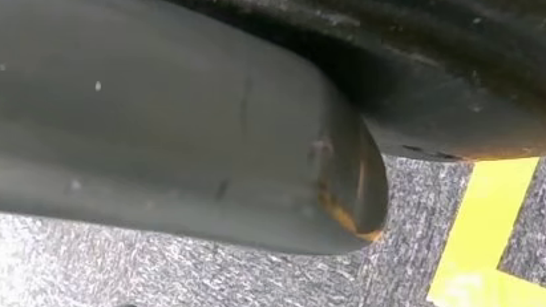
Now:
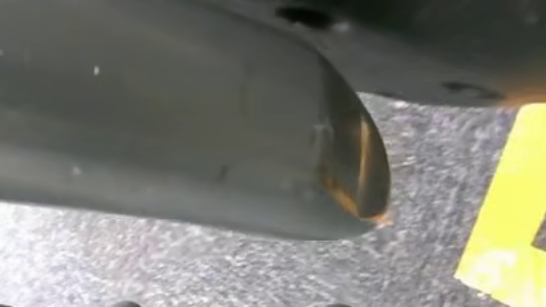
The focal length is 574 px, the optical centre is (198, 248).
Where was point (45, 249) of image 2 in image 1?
[24, 273]
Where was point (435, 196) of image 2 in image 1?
[405, 220]
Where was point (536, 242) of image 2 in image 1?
[501, 266]
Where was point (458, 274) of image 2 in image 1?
[430, 296]
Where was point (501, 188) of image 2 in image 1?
[468, 213]
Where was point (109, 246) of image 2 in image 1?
[89, 270]
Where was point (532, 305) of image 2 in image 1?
out of view
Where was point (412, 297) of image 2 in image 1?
out of view
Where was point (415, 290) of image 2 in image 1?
out of view
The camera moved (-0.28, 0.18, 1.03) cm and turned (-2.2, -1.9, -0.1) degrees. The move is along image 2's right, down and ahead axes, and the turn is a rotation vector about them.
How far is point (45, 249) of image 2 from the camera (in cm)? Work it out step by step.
In image 1: (24, 273)
Lens distortion: small
With the camera's turn undone = (24, 273) rotated by (2.2, 1.9, 0.1) degrees = (45, 251)
Shift in y = 251 - 249 = 2 px, too small to triangulate
Depth by eye: about 107.4 cm
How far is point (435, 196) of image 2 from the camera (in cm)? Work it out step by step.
In image 1: (405, 220)
Lens distortion: small
With the camera's turn undone = (405, 220) rotated by (2.2, 1.9, 0.1) degrees = (427, 198)
Shift in x = 427 - 435 = -8 px, too small to triangulate
Depth by eye: about 57.1 cm
